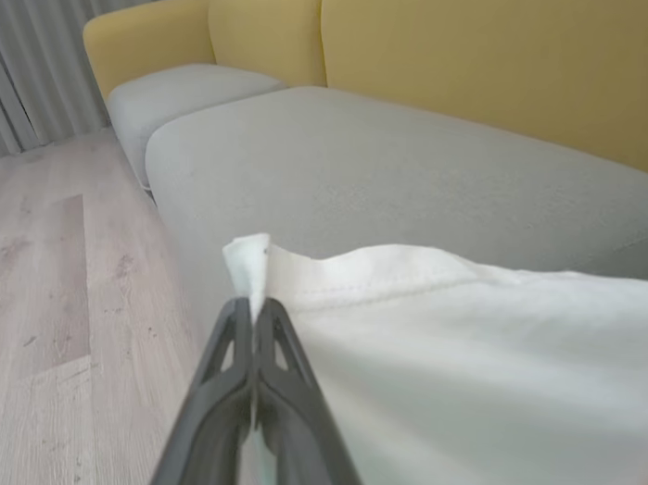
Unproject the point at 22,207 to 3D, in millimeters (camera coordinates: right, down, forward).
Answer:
(-1317, -161, 1815)

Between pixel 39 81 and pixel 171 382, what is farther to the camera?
pixel 39 81

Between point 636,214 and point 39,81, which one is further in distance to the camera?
point 39,81

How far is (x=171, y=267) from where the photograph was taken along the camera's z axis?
122.2 centimetres

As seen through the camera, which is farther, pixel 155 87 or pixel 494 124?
pixel 155 87

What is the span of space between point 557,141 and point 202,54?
2003mm

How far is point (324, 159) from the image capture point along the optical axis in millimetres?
737

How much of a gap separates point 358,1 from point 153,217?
912 millimetres

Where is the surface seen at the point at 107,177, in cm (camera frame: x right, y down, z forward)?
(-101.1, -31.2, 201.2)

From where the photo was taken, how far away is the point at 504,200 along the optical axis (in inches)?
21.74

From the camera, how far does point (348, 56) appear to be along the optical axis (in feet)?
4.20

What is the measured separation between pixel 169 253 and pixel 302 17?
0.82 metres

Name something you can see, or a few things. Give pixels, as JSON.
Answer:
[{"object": "white sleeve", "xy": [493, 386]}]

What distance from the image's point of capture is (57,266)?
130.1 centimetres

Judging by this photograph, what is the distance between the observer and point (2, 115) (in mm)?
2652

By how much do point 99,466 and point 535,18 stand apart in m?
1.00

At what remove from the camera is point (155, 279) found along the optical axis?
1169 mm

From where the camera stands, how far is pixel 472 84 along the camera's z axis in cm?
91.3
